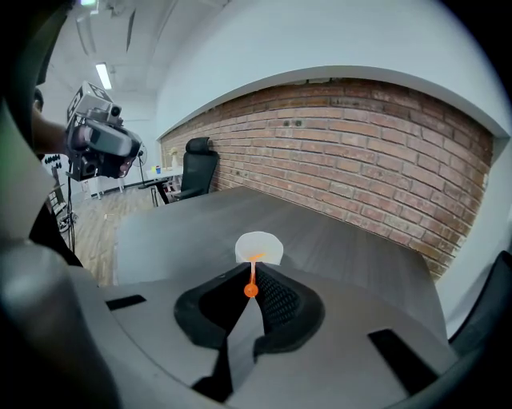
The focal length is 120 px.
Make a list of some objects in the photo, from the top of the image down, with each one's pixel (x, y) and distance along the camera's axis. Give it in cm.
1. black office chair: [200, 163], 113.8 cm
2. white desk: [178, 170], 148.7 cm
3. white cup: [249, 245], 27.2 cm

